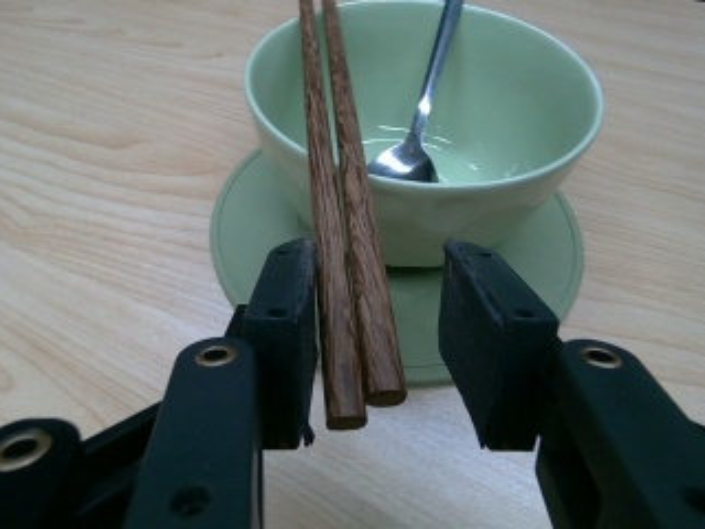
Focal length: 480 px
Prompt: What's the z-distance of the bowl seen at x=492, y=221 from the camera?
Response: approx. 0.145m

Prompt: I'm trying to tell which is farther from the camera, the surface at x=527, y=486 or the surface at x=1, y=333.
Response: the surface at x=1, y=333

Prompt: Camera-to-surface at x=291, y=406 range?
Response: approx. 0.076m

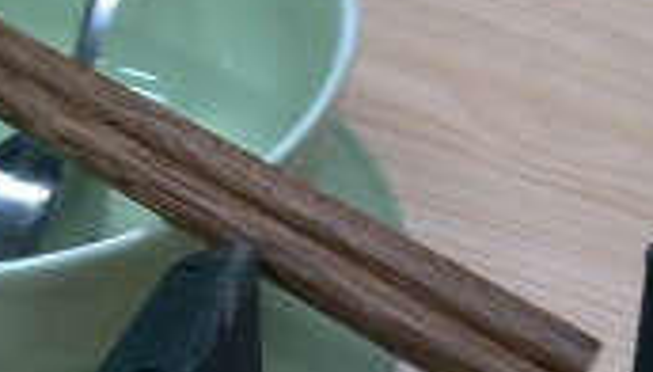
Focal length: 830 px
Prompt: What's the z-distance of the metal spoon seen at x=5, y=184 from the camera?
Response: approx. 0.168m

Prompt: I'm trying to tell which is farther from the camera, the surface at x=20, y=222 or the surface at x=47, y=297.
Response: the surface at x=20, y=222

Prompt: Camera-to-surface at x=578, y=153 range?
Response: approx. 0.229m

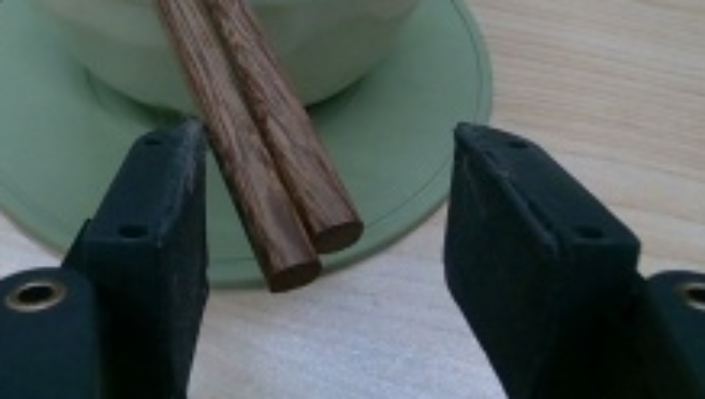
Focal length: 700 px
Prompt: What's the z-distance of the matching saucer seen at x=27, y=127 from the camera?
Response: approx. 0.184m

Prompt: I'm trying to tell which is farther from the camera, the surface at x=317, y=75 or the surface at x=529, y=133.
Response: the surface at x=529, y=133

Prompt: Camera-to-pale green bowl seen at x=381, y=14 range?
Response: approx. 0.148m

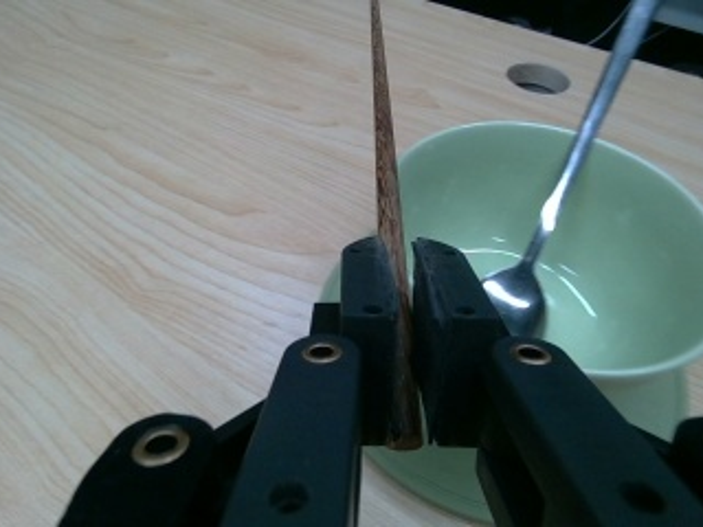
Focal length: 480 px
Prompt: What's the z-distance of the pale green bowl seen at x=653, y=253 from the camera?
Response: approx. 0.186m

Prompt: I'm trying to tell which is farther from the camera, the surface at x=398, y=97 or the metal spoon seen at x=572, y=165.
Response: the surface at x=398, y=97

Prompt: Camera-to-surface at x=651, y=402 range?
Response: approx. 0.190m

